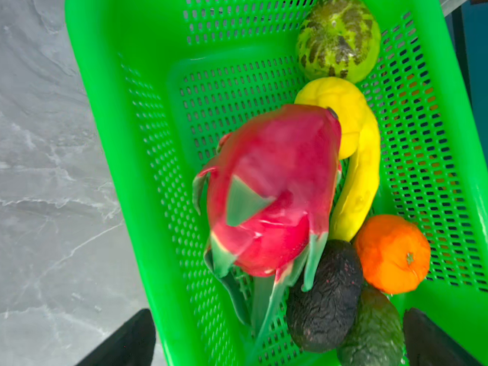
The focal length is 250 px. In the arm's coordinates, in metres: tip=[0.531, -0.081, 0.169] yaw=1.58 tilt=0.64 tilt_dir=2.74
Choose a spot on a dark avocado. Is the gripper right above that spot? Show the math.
Dark avocado: at (322, 308)
Going straight down, the gripper lands at: (248, 278)
Offset right in the picture ≈ 0.064 m
Offset up in the picture ≈ -0.035 m
Picture right, in the arm's axes = (cos(yaw), sin(yaw)) = (cos(1.58), sin(1.58)) = (-0.009, 1.000)
Picture up, in the arm's axes = (-sin(yaw), cos(yaw)) = (-1.000, -0.009)
Move = offset right · picture right + offset up · picture up = 0.064 · (-0.009, 1.000) + (-0.035) · (-1.000, -0.009) = (0.034, 0.064) m
Goal = tip + move = (0.531, -0.081) + (0.034, 0.064) = (0.565, -0.017) m
Distance to move = √(0.034² + 0.064²) = 0.072 m
Lined up (within 0.02 m)? 0.072 ≥ 0.02, so no
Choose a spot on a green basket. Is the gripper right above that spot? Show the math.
Green basket: at (184, 36)
Going straight down, the gripper lands at: (248, 278)
Offset right in the picture ≈ -0.046 m
Offset up in the picture ≈ 0.170 m
Picture right, in the arm's axes = (cos(yaw), sin(yaw)) = (cos(1.58), sin(1.58)) = (-0.009, 1.000)
Picture up, in the arm's axes = (-sin(yaw), cos(yaw)) = (-1.000, -0.009)
Move = offset right · picture right + offset up · picture up = -0.046 · (-0.009, 1.000) + 0.170 · (-1.000, -0.009) = (-0.170, -0.048) m
Goal = tip + move = (0.531, -0.081) + (-0.170, -0.048) = (0.361, -0.129) m
Distance to move = √((-0.170)² + (-0.048)²) = 0.177 m
Lined up (within 0.02 m)? 0.177 ≥ 0.02, so no
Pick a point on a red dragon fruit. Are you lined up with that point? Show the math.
Red dragon fruit: at (275, 168)
Going straight down, the gripper lands at: (248, 278)
Offset right in the picture ≈ 0.012 m
Offset up in the picture ≈ 0.061 m
Picture right, in the arm's axes = (cos(yaw), sin(yaw)) = (cos(1.58), sin(1.58)) = (-0.009, 1.000)
Picture up, in the arm's axes = (-sin(yaw), cos(yaw)) = (-1.000, -0.009)
Move = offset right · picture right + offset up · picture up = 0.012 · (-0.009, 1.000) + 0.061 · (-1.000, -0.009) = (-0.061, 0.011) m
Goal = tip + move = (0.531, -0.081) + (-0.061, 0.011) = (0.470, -0.070) m
Distance to move = √((-0.061)² + 0.011²) = 0.062 m
Lined up (within 0.02 m)? 0.062 ≥ 0.02, so no
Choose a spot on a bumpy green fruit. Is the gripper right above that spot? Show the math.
Bumpy green fruit: at (340, 33)
Going straight down, the gripper lands at: (248, 278)
Offset right in the picture ≈ 0.077 m
Offset up in the picture ≈ 0.174 m
Picture right, in the arm's axes = (cos(yaw), sin(yaw)) = (cos(1.58), sin(1.58)) = (-0.009, 1.000)
Picture up, in the arm's axes = (-sin(yaw), cos(yaw)) = (-1.000, -0.009)
Move = offset right · picture right + offset up · picture up = 0.077 · (-0.009, 1.000) + 0.174 · (-1.000, -0.009) = (-0.175, 0.075) m
Goal = tip + move = (0.531, -0.081) + (-0.175, 0.075) = (0.356, -0.006) m
Distance to move = √((-0.175)² + 0.075²) = 0.190 m
Lined up (within 0.02 m)? 0.190 ≥ 0.02, so no
